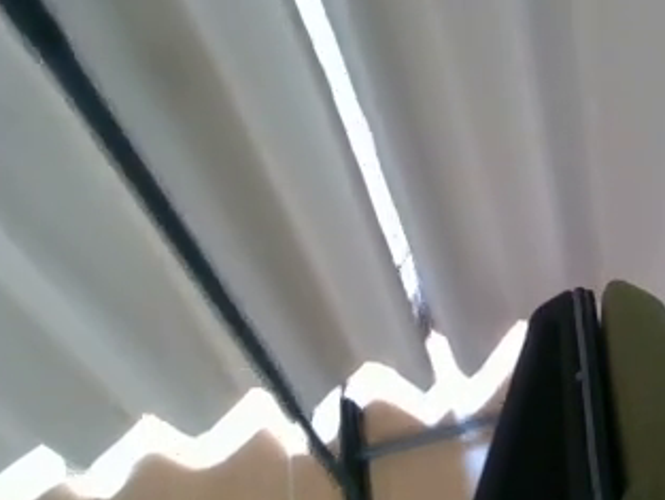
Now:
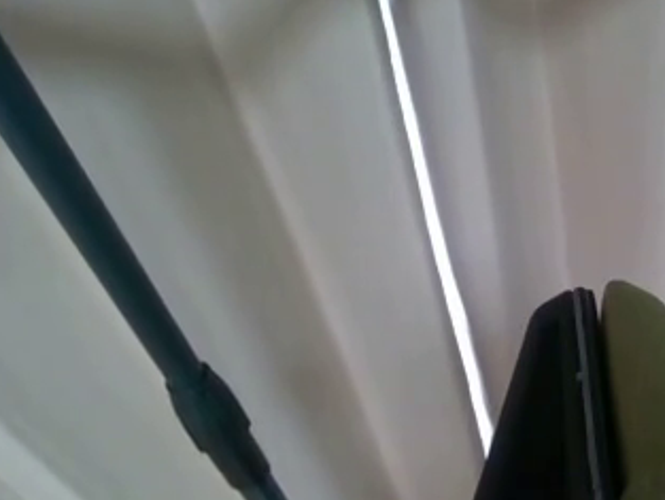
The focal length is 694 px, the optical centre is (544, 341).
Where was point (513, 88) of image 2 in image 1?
out of view
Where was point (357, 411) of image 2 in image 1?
[237, 125]
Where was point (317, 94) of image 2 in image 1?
out of view
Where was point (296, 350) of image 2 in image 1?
[153, 32]
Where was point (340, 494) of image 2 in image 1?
[234, 219]
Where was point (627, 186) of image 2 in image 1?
out of view
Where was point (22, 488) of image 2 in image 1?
out of view
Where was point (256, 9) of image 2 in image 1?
out of view
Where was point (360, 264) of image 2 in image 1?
out of view
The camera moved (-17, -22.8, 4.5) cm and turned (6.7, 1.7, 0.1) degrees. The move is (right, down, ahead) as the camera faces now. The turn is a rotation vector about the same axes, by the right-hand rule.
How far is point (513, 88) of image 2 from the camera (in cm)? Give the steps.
In image 1: out of view, so can't triangulate
Estimated depth ≈ 51.6 cm
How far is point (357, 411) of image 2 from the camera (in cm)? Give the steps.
In image 1: (237, 125)
Lens distortion: small
With the camera's turn undone = (237, 125) rotated by (-6.7, -1.7, -0.1) degrees = (221, 210)
Disparity in y = 210 - 411 = -201 px
Pixels from centre = 210 - 341 = -131 px
Depth = (focal length × move down - pixels from centre × move ahead) / disparity = (694 × (-22.8) - (-131) × 4.5) / (-201) = (-15823.2 - (-589.5)) / (-201) = -15233.7 / (-201) = 75.8 cm
